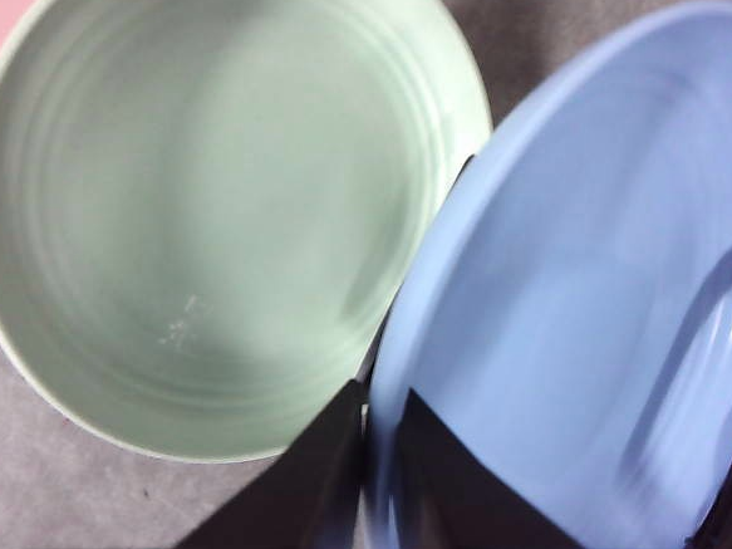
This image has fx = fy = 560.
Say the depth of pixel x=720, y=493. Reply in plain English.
The z-distance from the camera to pixel x=720, y=493 is 22.1 centimeters.
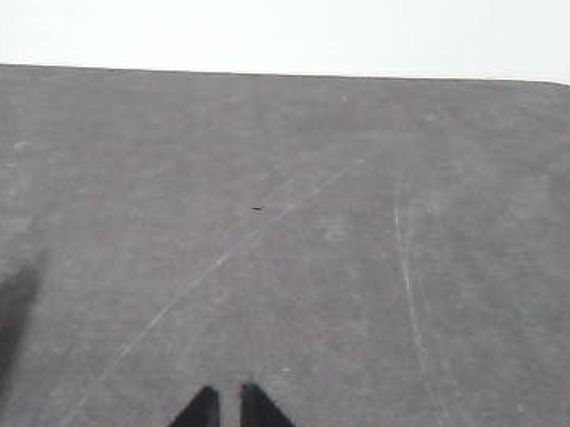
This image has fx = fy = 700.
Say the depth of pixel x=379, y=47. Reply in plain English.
The z-distance from the camera to pixel x=379, y=47 is 72.5 centimeters.
